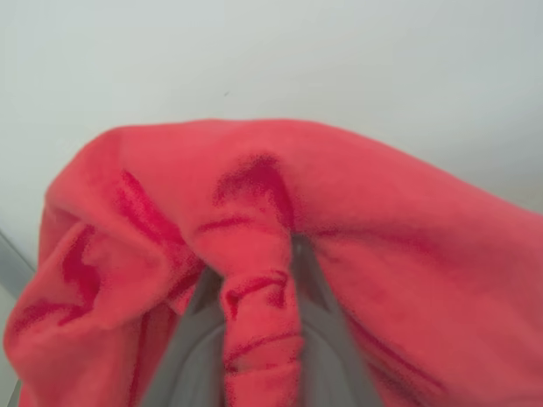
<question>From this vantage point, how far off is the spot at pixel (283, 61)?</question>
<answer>43.9 cm</answer>
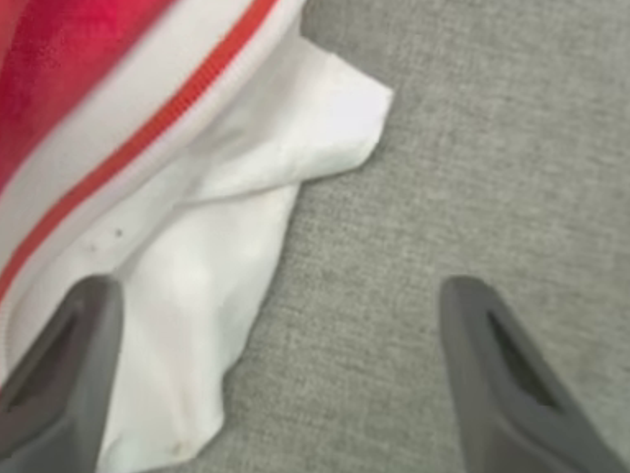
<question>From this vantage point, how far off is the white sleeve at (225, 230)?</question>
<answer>14.9 cm</answer>
